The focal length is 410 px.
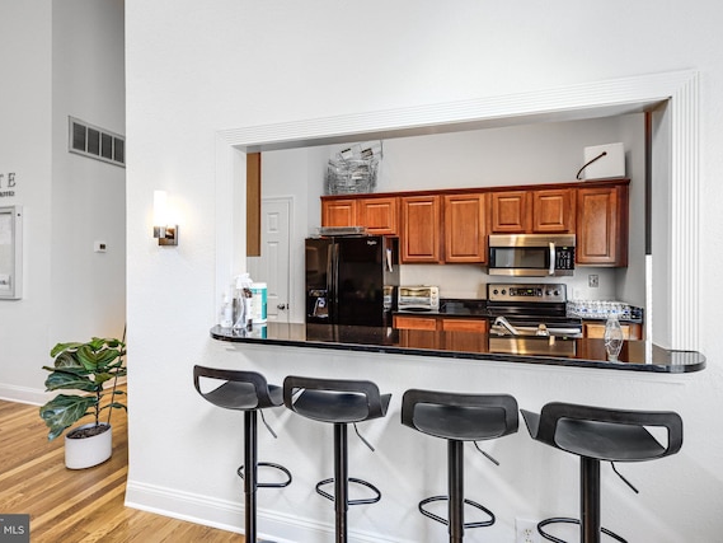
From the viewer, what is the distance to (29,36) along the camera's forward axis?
373 centimetres

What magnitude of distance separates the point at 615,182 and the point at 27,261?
222 inches

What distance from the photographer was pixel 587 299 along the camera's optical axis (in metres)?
4.22

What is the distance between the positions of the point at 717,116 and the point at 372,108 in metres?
1.29

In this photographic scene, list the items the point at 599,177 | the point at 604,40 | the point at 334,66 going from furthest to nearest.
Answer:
the point at 599,177, the point at 334,66, the point at 604,40

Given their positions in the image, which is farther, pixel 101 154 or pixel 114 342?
pixel 101 154

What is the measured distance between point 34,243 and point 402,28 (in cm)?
392

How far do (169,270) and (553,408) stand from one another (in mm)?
1901

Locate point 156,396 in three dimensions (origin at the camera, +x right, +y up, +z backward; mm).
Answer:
(-1124, -684, -2185)

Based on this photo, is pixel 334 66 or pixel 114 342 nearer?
pixel 334 66

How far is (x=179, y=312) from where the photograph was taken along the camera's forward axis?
213cm

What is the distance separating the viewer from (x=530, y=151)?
14.6 feet

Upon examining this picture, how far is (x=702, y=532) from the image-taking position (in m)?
1.55

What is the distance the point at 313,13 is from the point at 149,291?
1.66 meters

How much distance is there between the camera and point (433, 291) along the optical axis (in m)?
4.27

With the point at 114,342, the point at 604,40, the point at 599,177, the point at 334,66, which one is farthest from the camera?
the point at 599,177

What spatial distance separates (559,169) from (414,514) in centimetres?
382

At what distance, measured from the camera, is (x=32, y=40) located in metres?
3.72

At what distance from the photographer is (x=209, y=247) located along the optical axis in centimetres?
208

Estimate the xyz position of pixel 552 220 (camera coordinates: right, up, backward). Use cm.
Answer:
(186, 50, -404)

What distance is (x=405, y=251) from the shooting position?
4394 mm

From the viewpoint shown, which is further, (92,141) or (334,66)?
(92,141)

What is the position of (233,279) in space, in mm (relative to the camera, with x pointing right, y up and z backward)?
(-675, -40, -2101)
